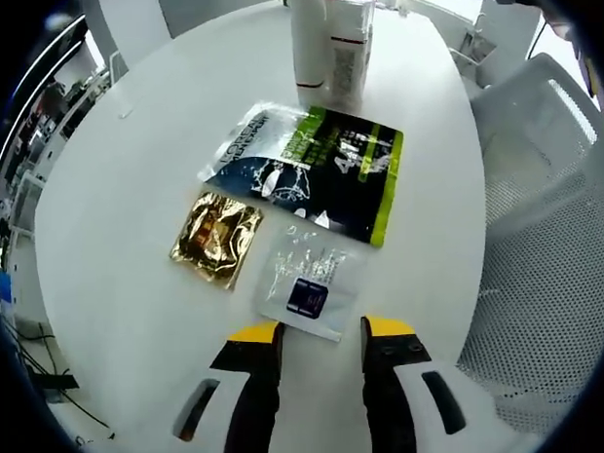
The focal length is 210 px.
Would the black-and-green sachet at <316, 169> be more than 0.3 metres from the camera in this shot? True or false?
false

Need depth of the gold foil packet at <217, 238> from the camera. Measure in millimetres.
approximately 146 millimetres

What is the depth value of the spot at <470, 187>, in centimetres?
approximately 14.9 centimetres

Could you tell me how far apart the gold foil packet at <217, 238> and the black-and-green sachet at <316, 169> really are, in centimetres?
approximately 9.2 centimetres

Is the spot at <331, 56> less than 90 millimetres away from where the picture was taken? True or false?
false

